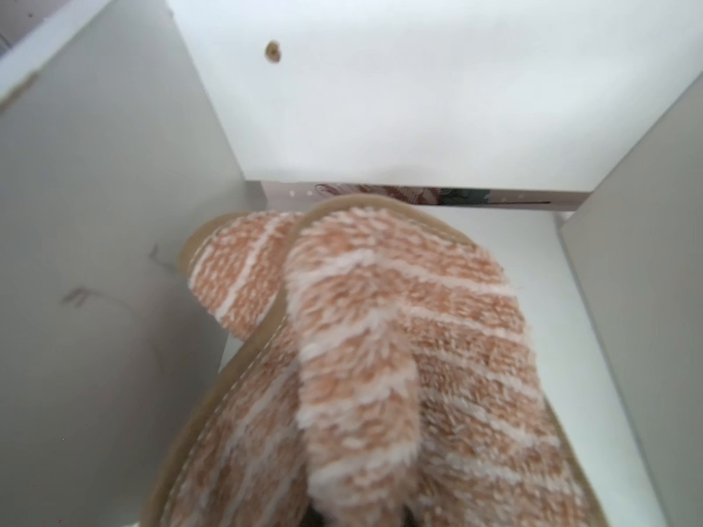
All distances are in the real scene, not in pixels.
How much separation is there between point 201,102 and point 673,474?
0.210 meters

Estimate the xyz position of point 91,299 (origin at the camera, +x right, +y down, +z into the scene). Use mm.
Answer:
(-65, 9, 77)

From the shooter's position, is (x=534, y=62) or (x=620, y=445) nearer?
(x=534, y=62)

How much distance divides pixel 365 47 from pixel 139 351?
113 mm

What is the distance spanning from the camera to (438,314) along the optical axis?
0.246 feet

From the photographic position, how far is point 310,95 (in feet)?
0.354

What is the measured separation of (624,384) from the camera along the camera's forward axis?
0.401ft

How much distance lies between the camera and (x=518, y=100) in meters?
0.105

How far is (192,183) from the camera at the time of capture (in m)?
0.108

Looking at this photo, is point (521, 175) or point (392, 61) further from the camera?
point (521, 175)

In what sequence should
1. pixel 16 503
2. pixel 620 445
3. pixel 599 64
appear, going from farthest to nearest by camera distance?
pixel 620 445 > pixel 599 64 > pixel 16 503

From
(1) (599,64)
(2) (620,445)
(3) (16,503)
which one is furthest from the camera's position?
(2) (620,445)

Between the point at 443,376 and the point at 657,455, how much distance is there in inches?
4.20

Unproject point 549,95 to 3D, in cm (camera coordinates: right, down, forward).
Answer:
(7.1, -5.6, 10.2)

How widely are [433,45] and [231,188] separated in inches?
3.80

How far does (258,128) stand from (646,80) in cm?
14.1

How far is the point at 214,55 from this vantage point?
0.100 m

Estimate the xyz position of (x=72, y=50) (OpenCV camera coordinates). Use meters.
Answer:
(-0.063, -0.045, 0.068)

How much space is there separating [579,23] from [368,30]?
6.2 cm

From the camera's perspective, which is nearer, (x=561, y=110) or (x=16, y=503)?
(x=16, y=503)

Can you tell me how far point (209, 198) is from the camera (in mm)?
119

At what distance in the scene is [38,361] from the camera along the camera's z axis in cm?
6.6

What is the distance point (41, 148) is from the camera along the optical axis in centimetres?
6.4
